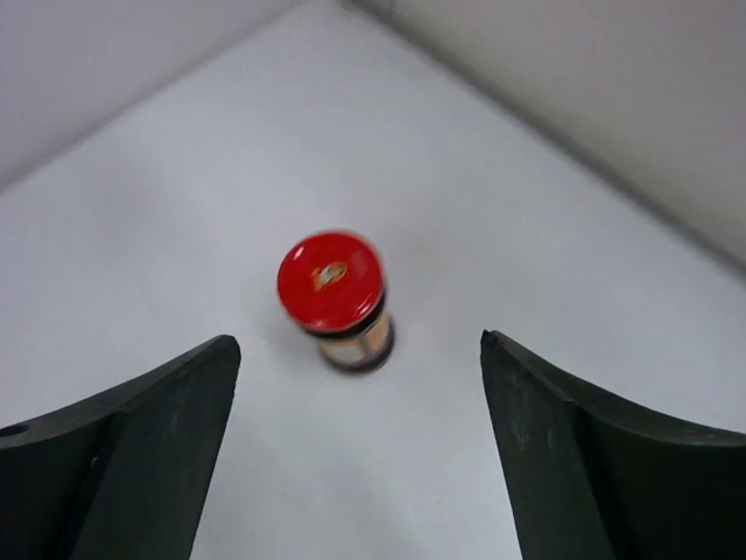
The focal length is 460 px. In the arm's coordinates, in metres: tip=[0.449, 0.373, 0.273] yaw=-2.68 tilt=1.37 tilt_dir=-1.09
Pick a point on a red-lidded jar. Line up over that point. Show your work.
Red-lidded jar: at (330, 277)
Spot straight below the gripper: (392, 452)
Offset right in the image ≈ -0.028 m
Offset up in the image ≈ 0.079 m
Image right, in the arm's axes = (cos(yaw), sin(yaw)) = (cos(-2.68), sin(-2.68)) = (-0.895, -0.445)
Image up, in the arm's axes = (-sin(yaw), cos(yaw)) = (0.445, -0.895)
Move = offset right × image right + offset up × image up = -0.028 × (-0.895, -0.445) + 0.079 × (0.445, -0.895) = (0.060, -0.058) m
Target = tip + move = (0.449, 0.373) + (0.060, -0.058) = (0.509, 0.315) m
Distance to move = √(0.060² + (-0.058)²) = 0.083 m
Lined up before the move (within 0.02 m)? 0.083 ≥ 0.02, so no
